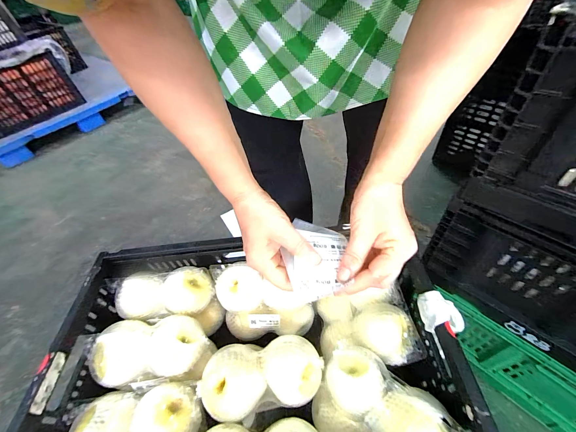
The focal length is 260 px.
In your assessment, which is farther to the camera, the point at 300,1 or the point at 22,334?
the point at 22,334

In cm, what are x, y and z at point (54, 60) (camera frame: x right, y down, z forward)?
(-125.4, -83.7, 139.8)

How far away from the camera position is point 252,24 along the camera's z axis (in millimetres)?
322

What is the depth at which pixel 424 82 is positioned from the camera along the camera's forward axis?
0.760ft

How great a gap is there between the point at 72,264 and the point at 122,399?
740mm

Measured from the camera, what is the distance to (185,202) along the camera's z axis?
1071mm

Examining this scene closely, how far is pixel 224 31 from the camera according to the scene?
362 mm

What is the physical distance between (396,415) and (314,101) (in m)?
0.446

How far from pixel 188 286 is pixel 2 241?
107.4 cm

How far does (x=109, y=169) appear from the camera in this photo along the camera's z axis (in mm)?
1336

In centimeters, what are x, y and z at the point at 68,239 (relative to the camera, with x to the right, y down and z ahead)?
(-84.7, 8.9, 100.4)

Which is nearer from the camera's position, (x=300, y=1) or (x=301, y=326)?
(x=300, y=1)

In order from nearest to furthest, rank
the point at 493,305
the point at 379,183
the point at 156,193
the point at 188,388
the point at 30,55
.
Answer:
the point at 379,183 < the point at 188,388 < the point at 493,305 < the point at 156,193 < the point at 30,55

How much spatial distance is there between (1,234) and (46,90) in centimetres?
83.8

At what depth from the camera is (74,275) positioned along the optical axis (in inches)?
35.24

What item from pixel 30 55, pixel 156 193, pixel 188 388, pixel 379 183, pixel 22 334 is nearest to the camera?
pixel 379 183

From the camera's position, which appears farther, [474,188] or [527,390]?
[527,390]

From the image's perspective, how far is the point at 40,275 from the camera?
2.902ft

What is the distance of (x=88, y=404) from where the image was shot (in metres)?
0.400

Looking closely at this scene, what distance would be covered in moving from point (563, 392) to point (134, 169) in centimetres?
158.7

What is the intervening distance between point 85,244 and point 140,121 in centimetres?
97.6

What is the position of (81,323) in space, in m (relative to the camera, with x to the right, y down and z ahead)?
(-0.346, 0.181, 0.436)

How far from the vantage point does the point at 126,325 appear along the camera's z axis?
1.479 ft
